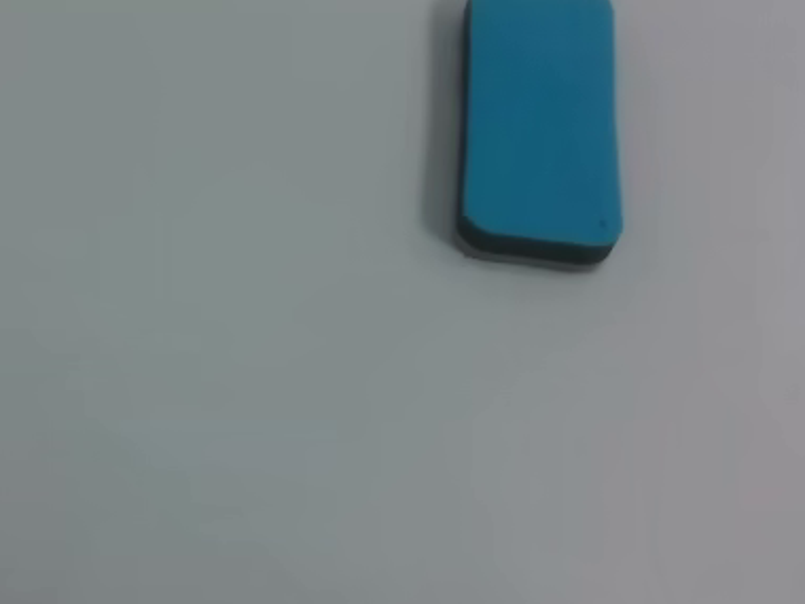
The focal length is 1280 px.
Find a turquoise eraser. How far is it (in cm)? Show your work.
Position in the image: (537, 198)
Edge pixels: (462, 119), (615, 119)
Apparent span = 615 − 462 = 153 px
Real span ≈ 5.0 cm
Distance = focal length × real span / apparent span = 1280 × 5.0 / 153 = 41.8 cm
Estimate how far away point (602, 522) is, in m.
0.358
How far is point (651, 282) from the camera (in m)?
0.407
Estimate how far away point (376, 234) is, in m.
0.409
